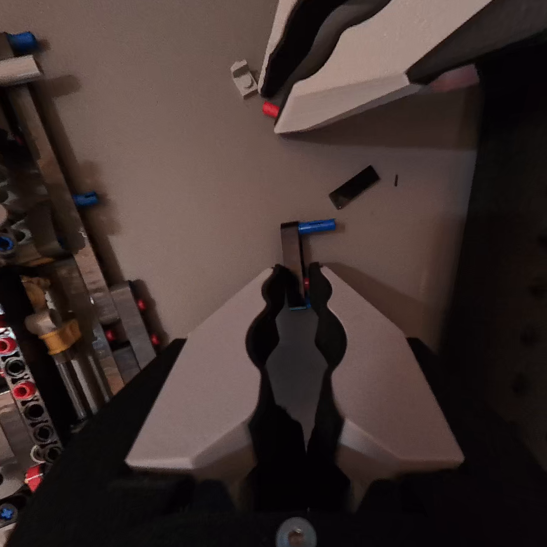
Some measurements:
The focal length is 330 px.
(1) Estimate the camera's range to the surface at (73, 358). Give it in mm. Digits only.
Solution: 141
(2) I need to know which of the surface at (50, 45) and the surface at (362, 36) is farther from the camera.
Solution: surface at (50, 45)
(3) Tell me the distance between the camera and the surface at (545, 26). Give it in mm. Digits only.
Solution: 78
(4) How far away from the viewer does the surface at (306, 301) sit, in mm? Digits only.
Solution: 149
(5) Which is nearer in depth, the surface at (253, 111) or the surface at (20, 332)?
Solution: surface at (20, 332)
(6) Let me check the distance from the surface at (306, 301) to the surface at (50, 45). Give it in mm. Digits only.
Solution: 149
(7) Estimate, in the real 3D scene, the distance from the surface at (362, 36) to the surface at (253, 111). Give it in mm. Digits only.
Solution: 62
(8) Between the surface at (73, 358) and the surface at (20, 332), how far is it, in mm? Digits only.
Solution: 27
